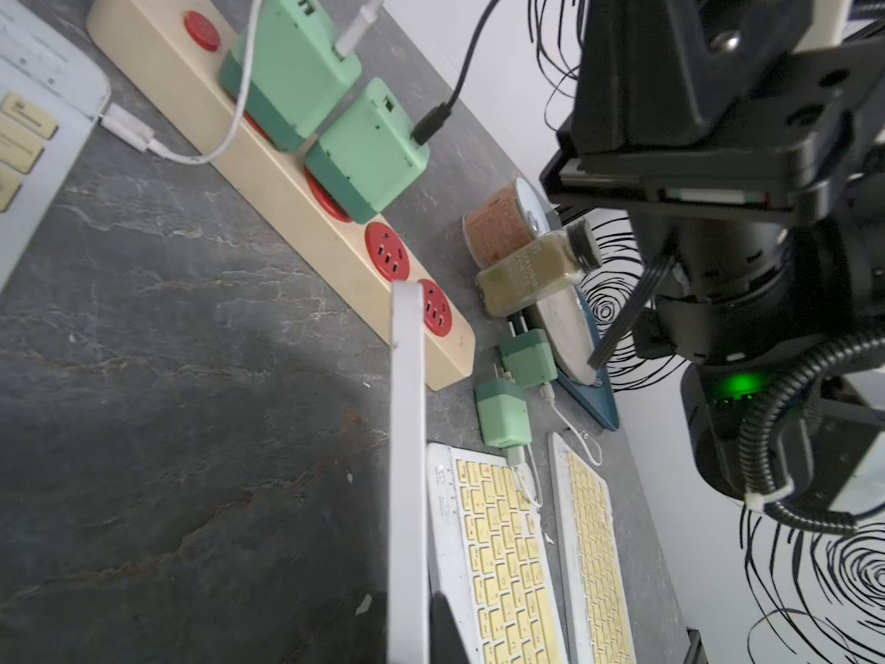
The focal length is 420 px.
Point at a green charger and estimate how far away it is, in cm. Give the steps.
Position in the image: (303, 78)
Endpoints: (247, 102), (334, 26)
Apparent size = √((334 - 247)² + (102 - 26)²) = 116 px
Actual size ≈ 4.6 cm
Depth = focal length · actual size / apparent size = 420 · 4.6 / 116 = 16.7 cm
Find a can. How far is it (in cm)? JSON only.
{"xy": [510, 221], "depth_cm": 39.9}
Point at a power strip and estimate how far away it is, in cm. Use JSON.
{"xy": [138, 12], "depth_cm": 16.5}
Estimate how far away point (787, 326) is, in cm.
19.3
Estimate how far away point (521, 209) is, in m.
0.393
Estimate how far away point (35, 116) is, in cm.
14.5
